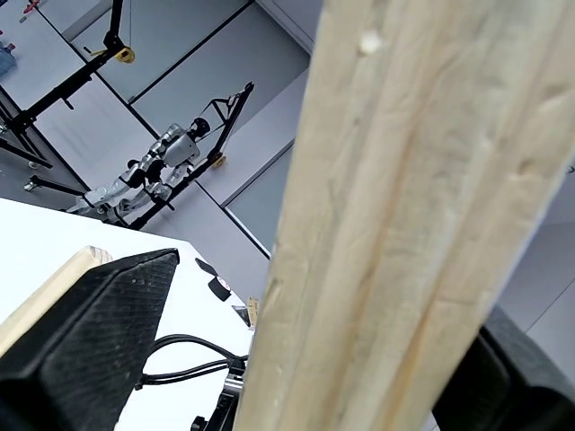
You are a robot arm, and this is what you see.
how far apart pixel [255, 360] and pixel [422, 415]
I need it in cm. Leave out the unit.
3.9

Tell me the distance between the camera and pixel [456, 92]. I need it in cm. Leave out the unit.
4.6

dist pixel [69, 226] to pixel [316, 371]? I need it in cm. Leave out the unit.
75.5

Say the depth of pixel [69, 226]. I need it in cm. Leave out the unit.
62.3

Camera-to-pixel [422, 415] range? I need it in cm. Leave out the unit.
6.0

Pixel [255, 360] — depth? I need it in cm. Leave out the unit.
6.3

How far back from the lens is pixel [71, 305]? I need it in cm. Leave out the unit.
5.7

What's the range from the camera to pixel [113, 274]? I need it in cm. Leave out the unit.
6.6

